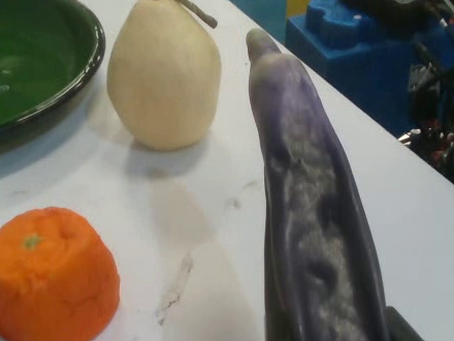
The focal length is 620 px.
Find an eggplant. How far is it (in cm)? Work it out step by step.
Pixel: (326, 323)
Edges: (265, 245), (368, 227)
Size in the image = √((368 - 265)² + (245 - 227)²) = 105 px
Physical size ≈ 3.0 cm
Distance from the camera = focal length · physical size / size in the image = 620 · 3.0 / 105 = 17.7 cm
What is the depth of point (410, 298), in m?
0.321
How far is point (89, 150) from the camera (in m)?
0.414
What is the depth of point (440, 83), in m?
0.749
